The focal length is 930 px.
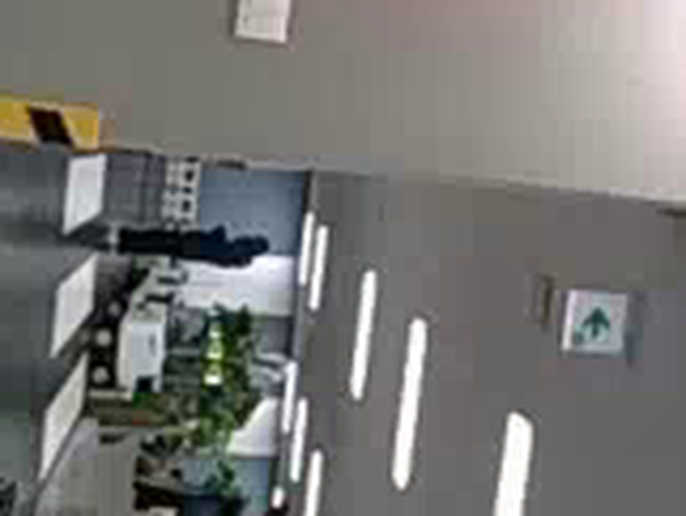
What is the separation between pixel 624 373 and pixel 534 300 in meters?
0.880

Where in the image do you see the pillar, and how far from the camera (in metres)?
[304, 31], 2.243 metres

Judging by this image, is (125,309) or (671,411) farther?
(125,309)

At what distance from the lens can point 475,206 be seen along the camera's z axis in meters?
5.872

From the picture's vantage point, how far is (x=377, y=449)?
7815mm

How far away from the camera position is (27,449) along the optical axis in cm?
630.4

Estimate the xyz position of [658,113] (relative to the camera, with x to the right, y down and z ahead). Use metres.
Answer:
(0.817, -0.377, 2.364)

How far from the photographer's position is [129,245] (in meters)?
10.396

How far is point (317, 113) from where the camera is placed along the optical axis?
2267 mm

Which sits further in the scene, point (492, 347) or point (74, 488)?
point (74, 488)

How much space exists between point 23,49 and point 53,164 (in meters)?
4.061

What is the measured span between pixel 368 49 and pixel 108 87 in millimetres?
638

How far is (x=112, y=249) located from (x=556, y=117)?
319.85 inches

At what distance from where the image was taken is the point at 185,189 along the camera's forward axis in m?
11.492

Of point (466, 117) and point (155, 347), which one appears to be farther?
point (155, 347)

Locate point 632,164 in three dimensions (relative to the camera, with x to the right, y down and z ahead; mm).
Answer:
(750, -244, 2370)

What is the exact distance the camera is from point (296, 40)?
2.243m

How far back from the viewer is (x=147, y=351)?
361.44 inches
